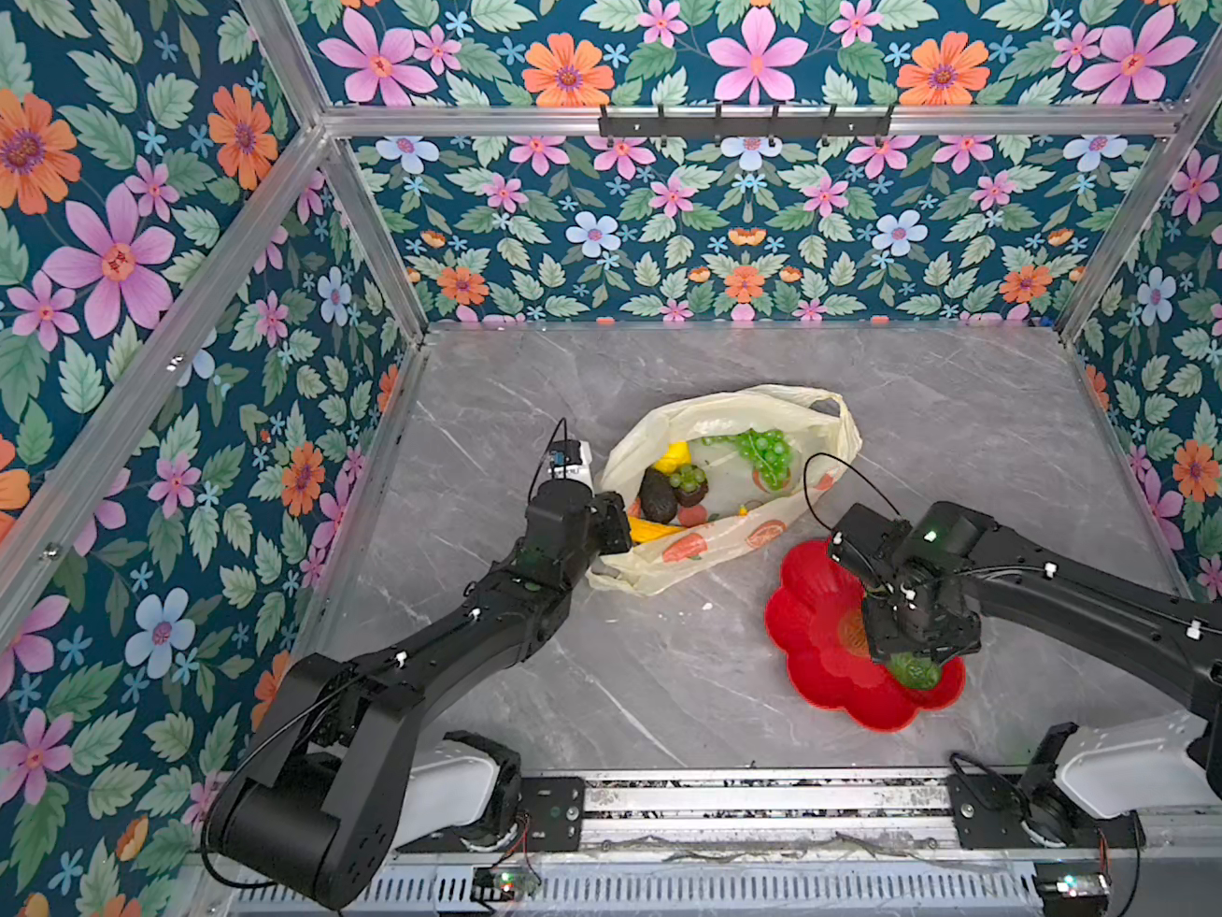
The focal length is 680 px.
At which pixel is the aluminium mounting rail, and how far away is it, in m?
(633, 846), 0.737 m
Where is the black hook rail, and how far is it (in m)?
(719, 126), 0.939 m
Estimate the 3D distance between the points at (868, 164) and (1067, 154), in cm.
29.0
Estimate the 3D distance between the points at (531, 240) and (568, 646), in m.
0.637
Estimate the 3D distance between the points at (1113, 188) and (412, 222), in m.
1.103
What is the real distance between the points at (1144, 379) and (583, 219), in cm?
92.2
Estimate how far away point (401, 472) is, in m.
1.050
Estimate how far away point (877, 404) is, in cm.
113.5
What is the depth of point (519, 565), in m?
0.699
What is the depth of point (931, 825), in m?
0.752
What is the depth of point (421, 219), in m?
1.096
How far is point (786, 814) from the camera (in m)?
0.765
